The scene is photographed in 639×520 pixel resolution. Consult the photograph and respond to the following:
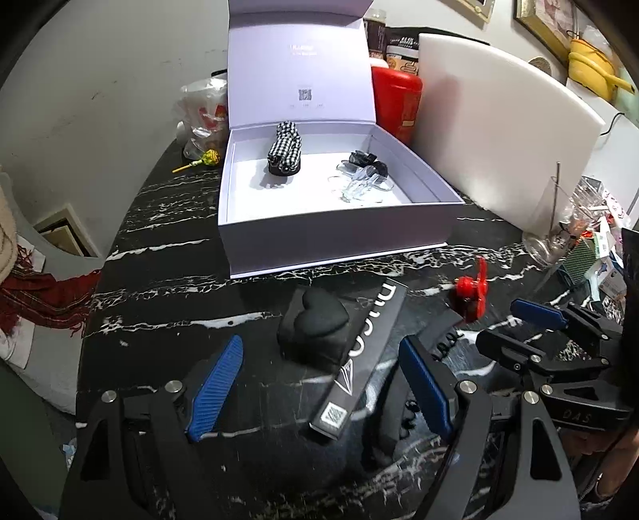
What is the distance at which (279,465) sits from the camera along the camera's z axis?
0.378 feet

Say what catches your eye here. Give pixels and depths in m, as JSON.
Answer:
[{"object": "lollipop", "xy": [201, 161], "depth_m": 0.320}, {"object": "open lavender gift box", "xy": [339, 236], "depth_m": 0.198}, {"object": "black heart-shaped case", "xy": [315, 325], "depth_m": 0.143}, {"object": "leaning white board", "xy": [503, 137], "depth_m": 0.229}, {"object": "black-and-white checked hair clip", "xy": [284, 148], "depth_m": 0.259}, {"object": "QR label", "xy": [333, 415], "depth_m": 0.117}]

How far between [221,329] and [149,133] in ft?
1.833

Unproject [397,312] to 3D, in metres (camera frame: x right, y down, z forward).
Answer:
(0.055, 0.029, 0.162)

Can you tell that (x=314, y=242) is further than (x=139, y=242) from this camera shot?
No

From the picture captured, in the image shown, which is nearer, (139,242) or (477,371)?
(477,371)

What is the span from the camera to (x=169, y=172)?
1.073 ft

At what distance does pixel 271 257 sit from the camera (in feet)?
0.648

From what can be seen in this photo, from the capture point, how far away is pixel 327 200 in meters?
0.277

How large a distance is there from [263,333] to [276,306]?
25 mm

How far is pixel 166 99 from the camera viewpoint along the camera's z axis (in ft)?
1.226

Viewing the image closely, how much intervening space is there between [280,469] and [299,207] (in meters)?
0.244

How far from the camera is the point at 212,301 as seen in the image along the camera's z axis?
0.188 meters

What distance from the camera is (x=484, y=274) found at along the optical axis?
7.23 inches

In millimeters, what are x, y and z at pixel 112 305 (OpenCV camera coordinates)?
(-199, 33, 173)

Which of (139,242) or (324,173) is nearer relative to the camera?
(139,242)

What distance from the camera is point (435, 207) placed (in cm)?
19.5

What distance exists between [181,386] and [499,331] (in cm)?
24.7
